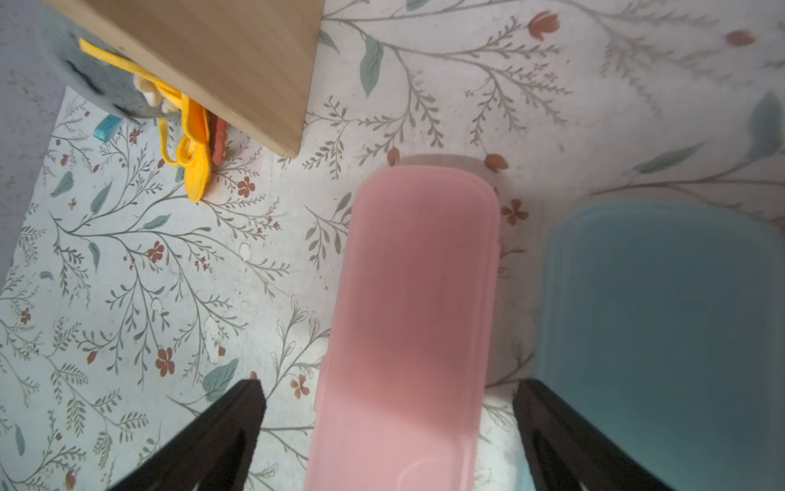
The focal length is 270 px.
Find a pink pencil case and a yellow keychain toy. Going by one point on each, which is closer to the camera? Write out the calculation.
Pink pencil case: at (404, 363), depth ≈ 14.3 cm
Yellow keychain toy: at (192, 156), depth ≈ 20.0 cm
Compare the depths: 14.3 < 20.0
Answer: pink pencil case
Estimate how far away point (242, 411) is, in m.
0.084
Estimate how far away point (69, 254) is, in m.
0.242
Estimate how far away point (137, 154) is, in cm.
23.4
